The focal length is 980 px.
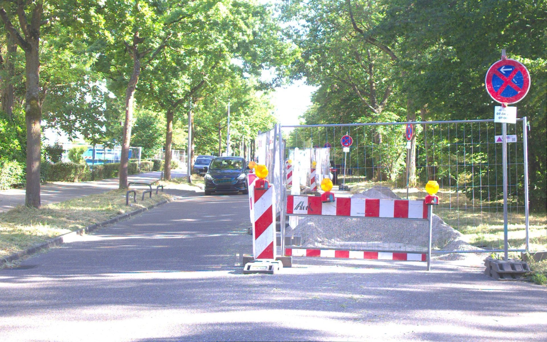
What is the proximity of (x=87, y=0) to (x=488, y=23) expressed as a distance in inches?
360

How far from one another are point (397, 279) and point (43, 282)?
15.0 ft

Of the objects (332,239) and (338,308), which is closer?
(338,308)

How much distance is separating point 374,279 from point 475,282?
4.21 feet

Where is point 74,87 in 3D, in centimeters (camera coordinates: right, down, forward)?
(-935, -379, 4622)

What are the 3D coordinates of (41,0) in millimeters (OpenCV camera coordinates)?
(-5223, -3769, 22121)

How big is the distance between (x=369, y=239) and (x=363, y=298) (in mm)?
7588

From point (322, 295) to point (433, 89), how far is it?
1686 cm

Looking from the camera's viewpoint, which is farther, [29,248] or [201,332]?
[29,248]

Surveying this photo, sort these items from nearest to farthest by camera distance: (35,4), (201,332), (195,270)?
1. (201,332)
2. (195,270)
3. (35,4)

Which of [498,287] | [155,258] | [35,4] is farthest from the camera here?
[35,4]

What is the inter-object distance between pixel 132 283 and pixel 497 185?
17.7m

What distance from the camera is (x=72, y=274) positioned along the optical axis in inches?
533

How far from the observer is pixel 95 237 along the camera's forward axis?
19855 mm

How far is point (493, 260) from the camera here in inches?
596

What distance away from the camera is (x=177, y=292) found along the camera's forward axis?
11310 millimetres

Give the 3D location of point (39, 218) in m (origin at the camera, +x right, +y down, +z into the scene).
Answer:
(-5.15, 1.12, 21.66)

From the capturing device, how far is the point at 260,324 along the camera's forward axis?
9063mm

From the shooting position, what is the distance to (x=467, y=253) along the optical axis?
1533cm

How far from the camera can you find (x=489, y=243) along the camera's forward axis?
54.6 ft

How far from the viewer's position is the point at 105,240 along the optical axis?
19.1 meters

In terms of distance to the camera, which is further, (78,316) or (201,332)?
(78,316)

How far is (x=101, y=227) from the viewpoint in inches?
843
